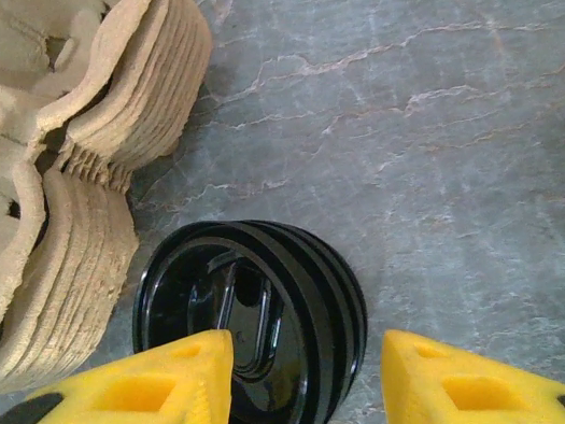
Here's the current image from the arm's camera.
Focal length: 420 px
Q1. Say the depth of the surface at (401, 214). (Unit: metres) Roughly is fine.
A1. 0.22 metres.

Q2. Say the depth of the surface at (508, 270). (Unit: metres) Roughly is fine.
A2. 0.21 metres.

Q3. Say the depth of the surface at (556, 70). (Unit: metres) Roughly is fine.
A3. 0.22 metres.

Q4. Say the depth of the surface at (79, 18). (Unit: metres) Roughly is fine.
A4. 0.22 metres.

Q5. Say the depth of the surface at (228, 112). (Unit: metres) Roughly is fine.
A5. 0.26 metres.

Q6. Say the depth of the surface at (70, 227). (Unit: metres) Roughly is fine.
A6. 0.17 metres.

